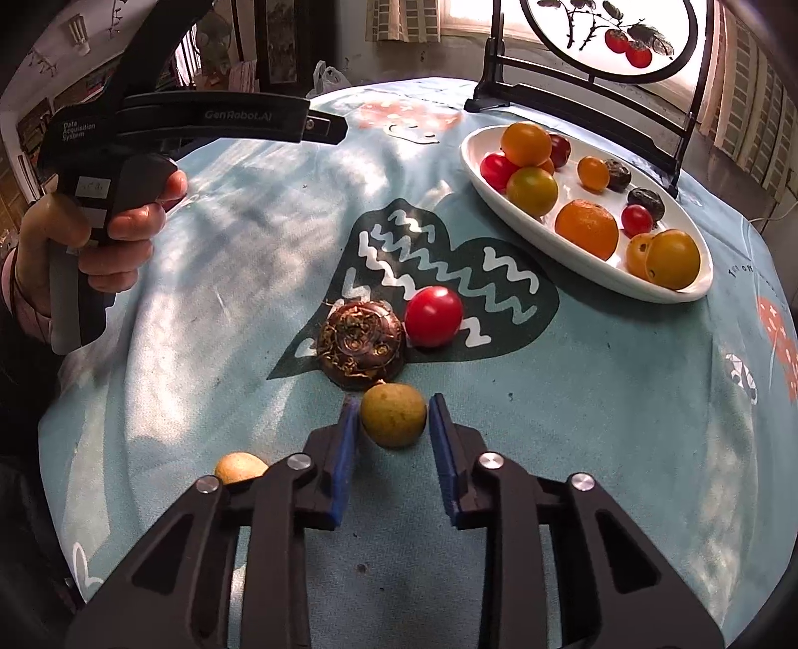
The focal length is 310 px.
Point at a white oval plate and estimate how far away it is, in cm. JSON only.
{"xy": [548, 244], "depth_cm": 15.8}
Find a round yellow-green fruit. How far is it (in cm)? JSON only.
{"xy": [394, 416], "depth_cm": 11.1}
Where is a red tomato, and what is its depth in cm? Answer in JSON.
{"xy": [432, 316], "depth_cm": 14.0}
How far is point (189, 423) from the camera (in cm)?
12.7
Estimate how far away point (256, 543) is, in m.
0.047
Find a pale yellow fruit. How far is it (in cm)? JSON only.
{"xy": [240, 466], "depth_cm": 9.6}
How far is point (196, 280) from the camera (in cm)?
18.8
